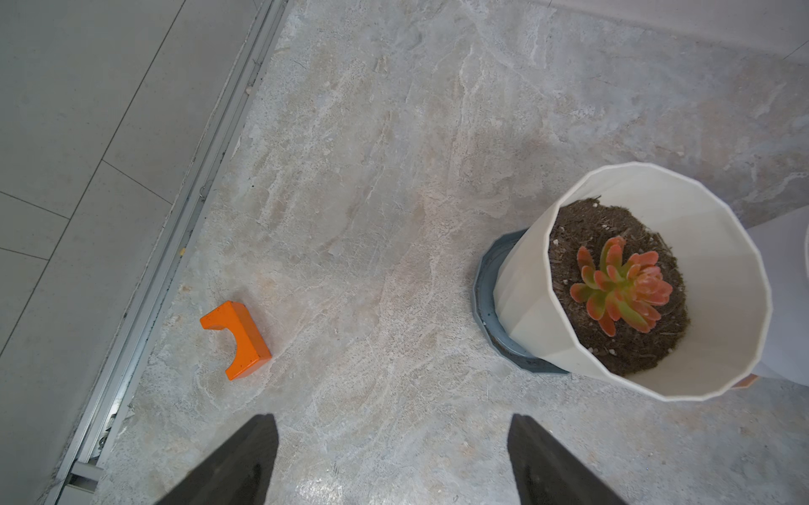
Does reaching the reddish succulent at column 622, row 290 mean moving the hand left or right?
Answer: right
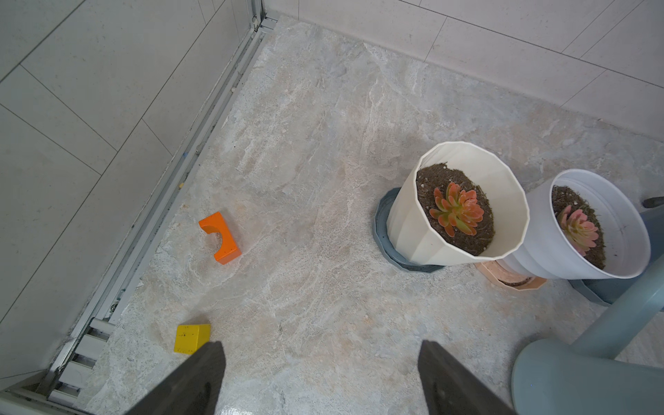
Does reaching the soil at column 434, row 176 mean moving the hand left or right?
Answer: right
